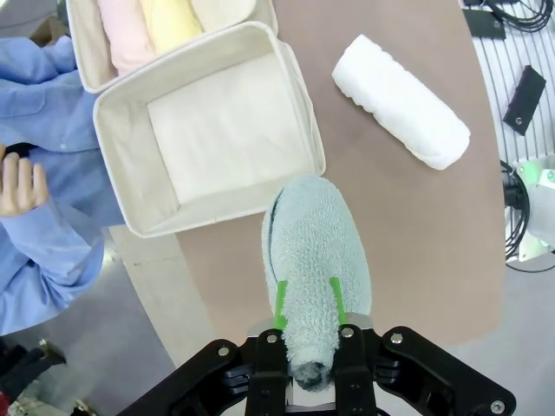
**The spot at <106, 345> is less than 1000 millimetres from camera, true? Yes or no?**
No.

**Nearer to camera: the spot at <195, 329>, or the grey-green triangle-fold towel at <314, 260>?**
grey-green triangle-fold towel at <314, 260>

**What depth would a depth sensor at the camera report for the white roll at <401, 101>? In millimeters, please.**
368

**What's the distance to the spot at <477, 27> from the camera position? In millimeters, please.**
465

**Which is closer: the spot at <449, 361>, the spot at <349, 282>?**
spot at <449, 361>

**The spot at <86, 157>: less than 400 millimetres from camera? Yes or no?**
No.

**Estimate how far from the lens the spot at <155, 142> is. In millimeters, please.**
516

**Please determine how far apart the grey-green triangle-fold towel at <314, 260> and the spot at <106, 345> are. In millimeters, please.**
2631

